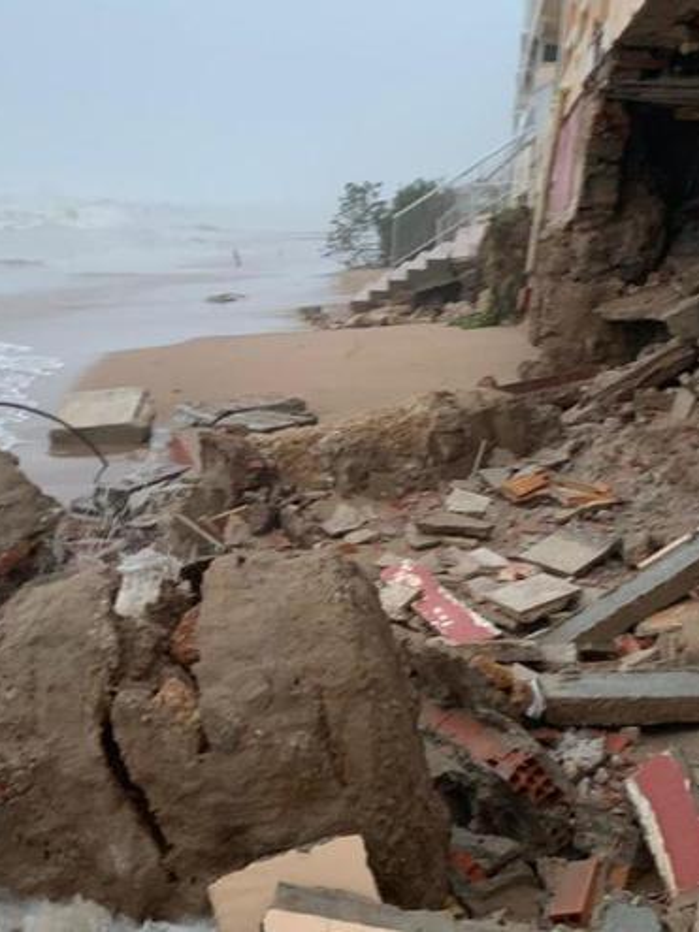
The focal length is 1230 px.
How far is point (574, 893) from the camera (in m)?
3.661
